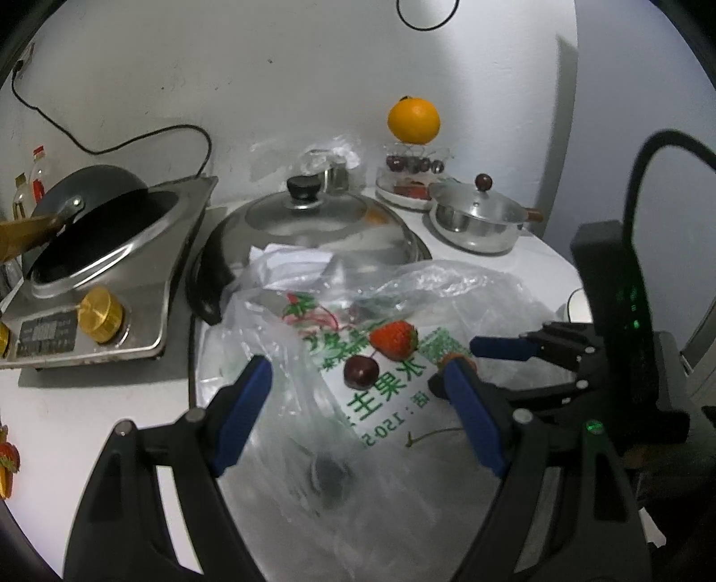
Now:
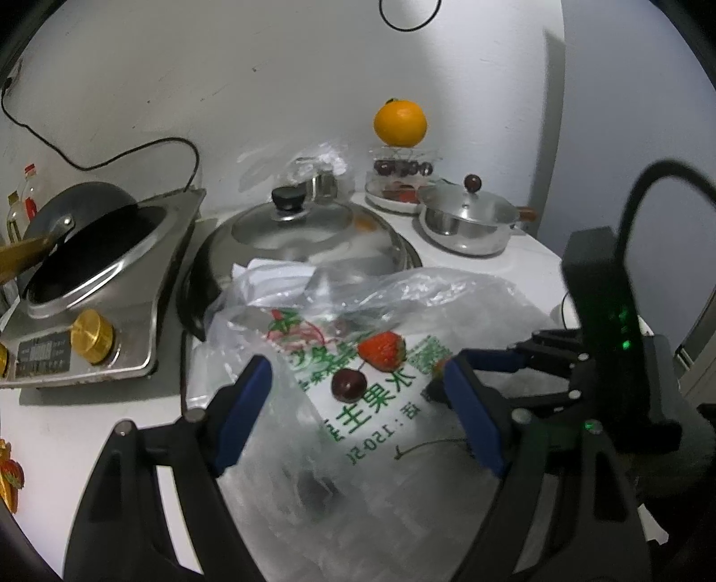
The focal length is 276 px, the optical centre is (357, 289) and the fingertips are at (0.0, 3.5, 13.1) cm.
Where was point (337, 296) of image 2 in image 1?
[353, 283]
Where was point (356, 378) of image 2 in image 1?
[368, 366]
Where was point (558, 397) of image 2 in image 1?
[566, 387]
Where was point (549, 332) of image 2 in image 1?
[559, 324]
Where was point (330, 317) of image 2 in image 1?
[345, 303]
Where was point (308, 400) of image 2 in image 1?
[323, 382]
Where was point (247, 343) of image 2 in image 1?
[265, 323]
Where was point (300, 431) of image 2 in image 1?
[315, 415]
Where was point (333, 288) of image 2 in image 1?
[348, 275]
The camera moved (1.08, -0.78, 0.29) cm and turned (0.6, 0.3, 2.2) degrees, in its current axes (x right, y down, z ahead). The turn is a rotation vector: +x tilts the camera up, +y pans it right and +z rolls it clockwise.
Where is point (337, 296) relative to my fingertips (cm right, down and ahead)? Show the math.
In image 1: (353, 283)
Lens distortion: small
Corrected for the turn = (353, 283) rotated by (-0.6, -0.3, -2.2) degrees = (351, 286)
Disparity in x = 351 - 337 = 14 px
Pixels from centre = 351 - 357 = -6 px
Depth = (focal length · move right - pixels from centre · move ahead) / disparity = (276 · 1.08 - (-6) · 0.29) / 14 = (298.08 - (-1.74)) / 14 = 299.82 / 14 = 21.4 cm
Right of the camera = (x - centre x) · depth / focal length = (337 - 357) · 21.4 / 276 = -1.6 cm
Down from the camera = (y - centre y) · depth / focal length = (296 - 289) · 21.4 / 276 = 0.5 cm
Offset = (right, down, depth) - fingertips = (-1.6, 0.5, 21.4) - (0.0, 3.5, 13.1) = (-1.6, -3.0, 8.3) cm
If I closed now, would that point be between the fingertips? no
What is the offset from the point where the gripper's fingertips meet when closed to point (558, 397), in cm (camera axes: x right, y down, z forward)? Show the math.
In image 1: (566, 387)
Lens distortion: too large to triangulate
Depth ≈ 11.2 cm
Right of the camera ≈ 11.0 cm
Down from the camera ≈ 5.9 cm
Offset = (right, down, depth) - fingertips = (11.0, 5.9, 11.2) - (0.0, 3.5, 13.1) = (11.0, 2.4, -1.9) cm
If I closed now, would that point be between the fingertips? no
